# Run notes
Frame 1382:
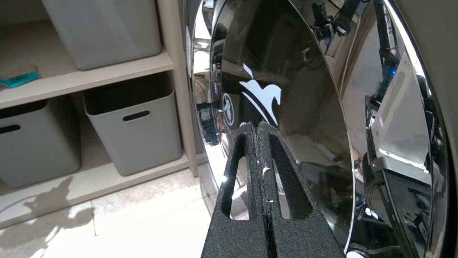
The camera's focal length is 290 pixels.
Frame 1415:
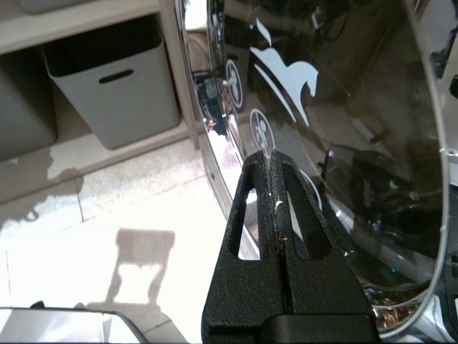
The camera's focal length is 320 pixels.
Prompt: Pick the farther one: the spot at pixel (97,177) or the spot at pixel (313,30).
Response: That would be the spot at pixel (97,177).

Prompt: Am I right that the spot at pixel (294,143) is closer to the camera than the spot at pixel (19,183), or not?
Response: Yes.

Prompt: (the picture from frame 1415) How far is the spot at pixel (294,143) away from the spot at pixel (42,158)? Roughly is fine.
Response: My estimate is 89 cm.

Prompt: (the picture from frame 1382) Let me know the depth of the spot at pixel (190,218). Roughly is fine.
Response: The camera is 93 cm from the spot at pixel (190,218).

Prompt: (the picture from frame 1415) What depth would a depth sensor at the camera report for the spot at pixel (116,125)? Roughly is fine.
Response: 86 cm, roughly.

